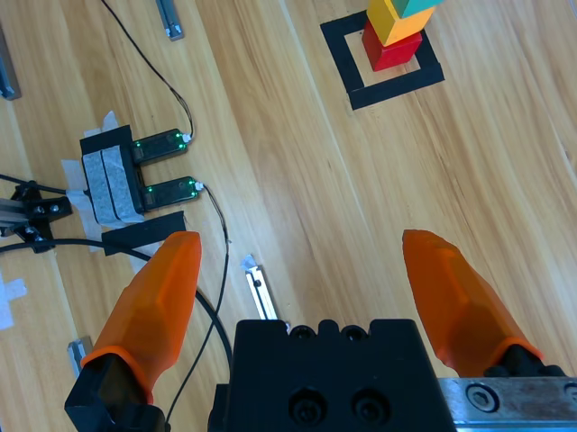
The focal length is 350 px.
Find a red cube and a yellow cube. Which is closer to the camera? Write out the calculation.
Red cube: pixel (383, 58), depth ≈ 34.2 cm
Yellow cube: pixel (391, 27), depth ≈ 29.8 cm
Comparison: 29.8 < 34.2
Closer to the camera: yellow cube
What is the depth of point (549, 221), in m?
0.35
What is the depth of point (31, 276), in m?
0.36
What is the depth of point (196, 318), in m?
0.36
